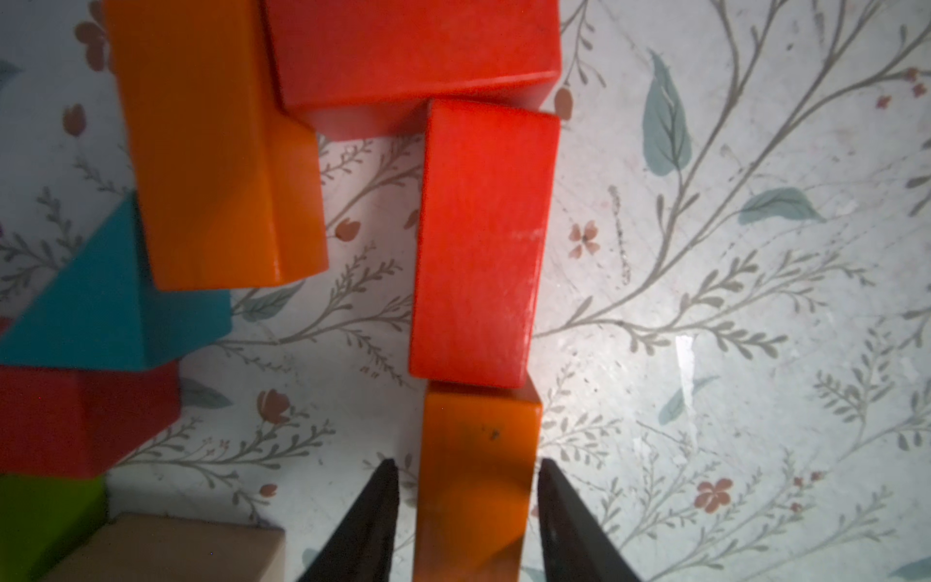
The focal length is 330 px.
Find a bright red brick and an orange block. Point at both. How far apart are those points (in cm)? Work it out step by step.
Bright red brick: pixel (492, 146), depth ≈ 7.0 cm
Orange block: pixel (480, 423), depth ≈ 7.8 cm
Difference across the image ≈ 5.8 cm
Depth difference = 7.8 - 7.0 = 0.8 cm
Distance = √(difference across the image² + depth difference²) = √(5.8² + 0.8²) = 5.9 cm
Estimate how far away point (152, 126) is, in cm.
6.8
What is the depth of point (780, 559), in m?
0.125
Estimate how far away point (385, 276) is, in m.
0.103
